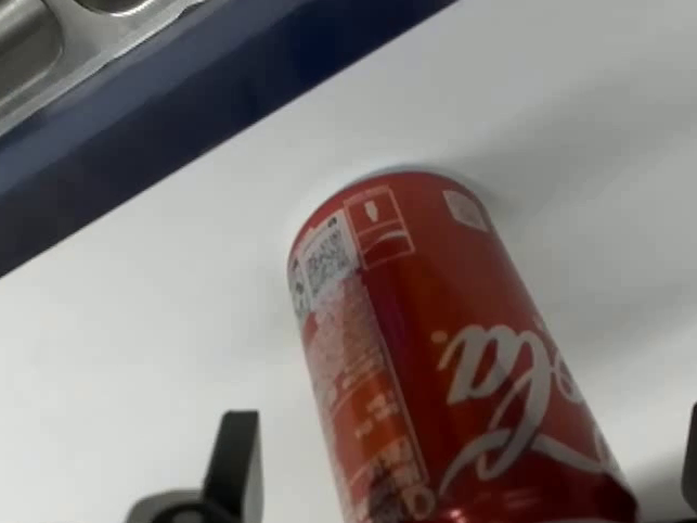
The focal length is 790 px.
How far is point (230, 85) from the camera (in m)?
0.183
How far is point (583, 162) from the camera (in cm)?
20.9
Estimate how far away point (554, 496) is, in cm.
13.6
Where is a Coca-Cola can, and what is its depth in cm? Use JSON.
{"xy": [488, 500], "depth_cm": 13.6}
